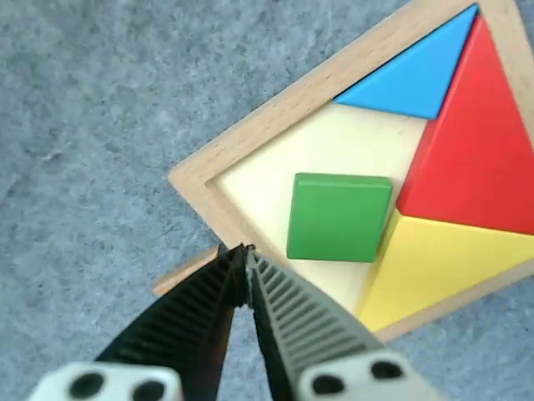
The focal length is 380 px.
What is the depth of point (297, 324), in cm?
9.1
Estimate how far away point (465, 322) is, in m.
0.18
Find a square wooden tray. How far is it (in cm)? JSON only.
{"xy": [275, 109], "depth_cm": 12.4}
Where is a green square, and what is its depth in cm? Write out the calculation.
Pixel: (337, 216)
Edge pixels: (290, 215), (387, 220)
Size in pixels = sqrt((387 - 290)^2 + (220 - 215)^2) = 97 px
Physical size ≈ 3.7 cm
Distance = focal length * physical size / size in pixels = 380 * 3.7 / 97 = 14.5 cm
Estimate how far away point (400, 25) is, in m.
0.11
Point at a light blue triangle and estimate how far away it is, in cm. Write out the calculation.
Pixel: (417, 75)
Edge pixels: (403, 52), (440, 107)
Size in pixels = sqrt((440 - 403)^2 + (107 - 52)^2) = 66 px
Physical size ≈ 2.2 cm
Distance = focal length * physical size / size in pixels = 380 * 2.2 / 66 = 12.7 cm
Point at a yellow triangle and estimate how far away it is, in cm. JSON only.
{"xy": [442, 260], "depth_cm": 15.2}
